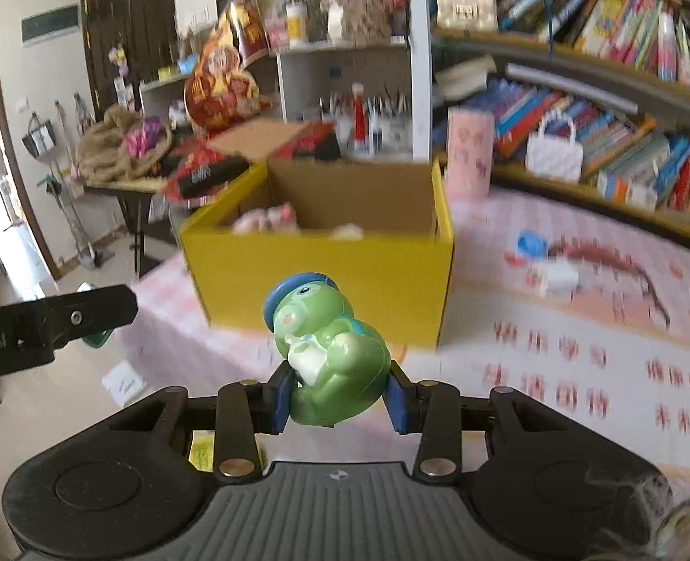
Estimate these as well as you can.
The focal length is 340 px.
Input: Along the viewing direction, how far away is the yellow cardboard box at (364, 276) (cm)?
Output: around 27.4 centimeters
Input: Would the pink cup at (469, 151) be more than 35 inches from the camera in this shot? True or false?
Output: false
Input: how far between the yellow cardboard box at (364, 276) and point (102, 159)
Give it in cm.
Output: around 111.6 centimeters
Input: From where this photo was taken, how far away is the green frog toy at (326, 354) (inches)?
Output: around 4.5 inches
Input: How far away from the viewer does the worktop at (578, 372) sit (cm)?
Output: around 27.2 centimeters
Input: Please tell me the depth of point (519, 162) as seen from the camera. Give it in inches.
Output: around 26.0 inches
